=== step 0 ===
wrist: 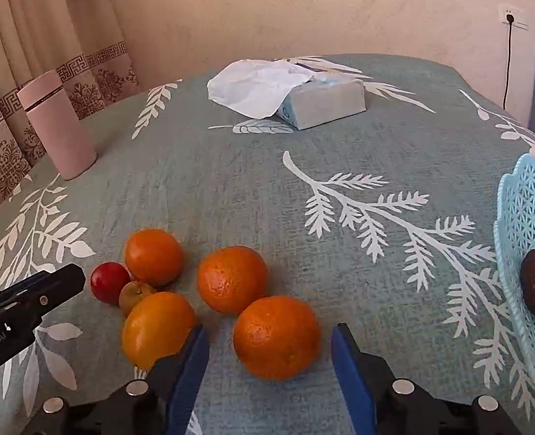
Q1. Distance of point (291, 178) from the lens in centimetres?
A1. Point (291, 178) appears at a camera distance of 24.1cm.

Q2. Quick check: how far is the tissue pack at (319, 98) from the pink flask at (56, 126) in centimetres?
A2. The 3D distance between the tissue pack at (319, 98) and the pink flask at (56, 126) comes to 33.7cm.

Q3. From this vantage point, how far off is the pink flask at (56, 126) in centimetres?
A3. The estimated depth of the pink flask at (56, 126) from the camera is 31.6cm.

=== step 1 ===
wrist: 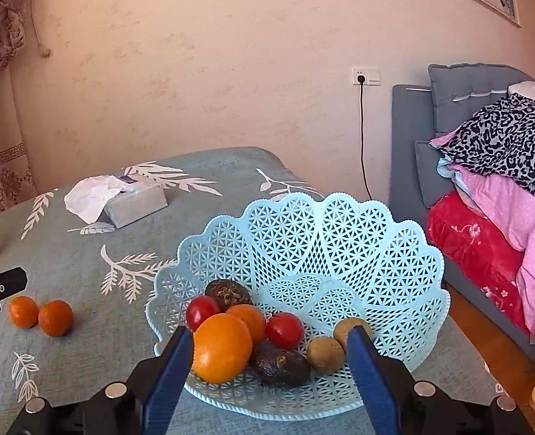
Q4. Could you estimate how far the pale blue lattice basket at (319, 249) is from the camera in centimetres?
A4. The distance between the camera and the pale blue lattice basket at (319, 249) comes out to 28.1cm.

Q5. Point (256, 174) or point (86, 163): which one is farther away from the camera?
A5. Seen from the camera, of point (256, 174) and point (86, 163) the further one is point (86, 163).

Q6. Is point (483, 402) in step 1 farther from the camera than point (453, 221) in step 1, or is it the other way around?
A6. Between point (483, 402) in step 1 and point (453, 221) in step 1, the greater distance from the camera belongs to point (453, 221) in step 1.

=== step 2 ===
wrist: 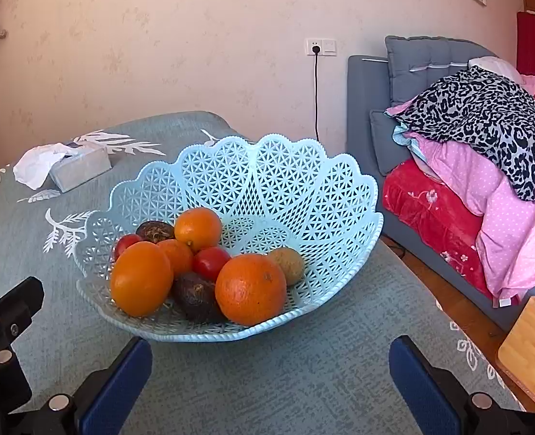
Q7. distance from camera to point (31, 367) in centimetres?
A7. Point (31, 367) sits 14.1cm from the camera.

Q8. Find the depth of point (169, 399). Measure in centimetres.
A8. Point (169, 399) appears at a camera distance of 13.2cm.

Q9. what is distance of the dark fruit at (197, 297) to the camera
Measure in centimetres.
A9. Relative to the camera, the dark fruit at (197, 297) sits at a depth of 15.9cm.

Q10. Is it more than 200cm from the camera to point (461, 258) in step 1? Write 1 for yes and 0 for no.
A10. 0

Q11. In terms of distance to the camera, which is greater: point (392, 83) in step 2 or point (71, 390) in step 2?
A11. Comparing how far point (392, 83) in step 2 and point (71, 390) in step 2 are from the camera, the farther is point (392, 83) in step 2.

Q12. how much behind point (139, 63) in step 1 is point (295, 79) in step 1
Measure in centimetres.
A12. Compared with point (139, 63) in step 1, point (295, 79) in step 1 is farther from the lens by 22.9cm.

